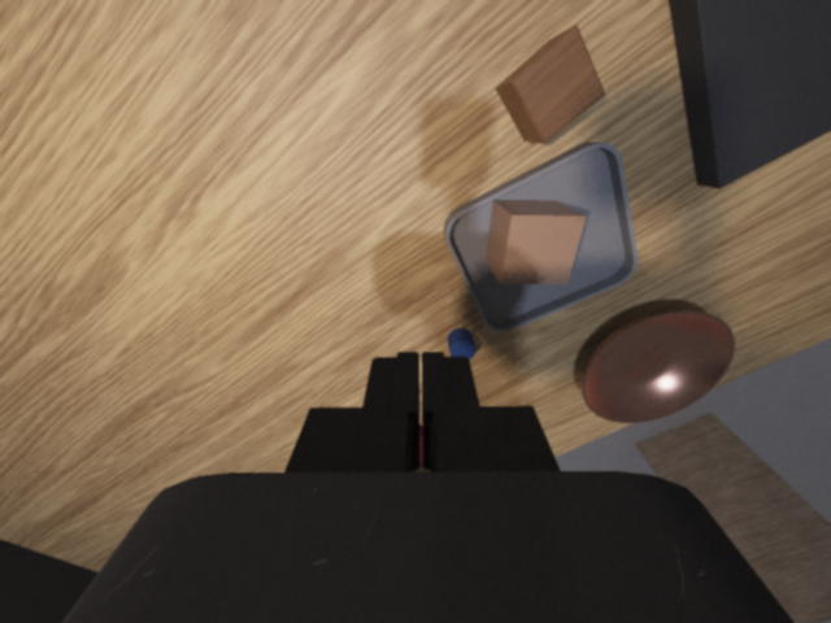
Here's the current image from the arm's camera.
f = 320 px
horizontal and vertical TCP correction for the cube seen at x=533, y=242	Right by 3.0 in, then up by 0.3 in
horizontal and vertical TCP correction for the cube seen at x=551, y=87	Right by 2.9 in, then up by 3.7 in
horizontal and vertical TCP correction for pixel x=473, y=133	Right by 1.5 in, then up by 2.9 in
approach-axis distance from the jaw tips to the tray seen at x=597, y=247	7.1 in
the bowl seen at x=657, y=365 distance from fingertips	13.5 in
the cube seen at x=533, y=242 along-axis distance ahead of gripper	5.0 in
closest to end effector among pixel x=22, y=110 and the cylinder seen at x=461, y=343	The cylinder seen at x=461, y=343
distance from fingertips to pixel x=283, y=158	8.1 in
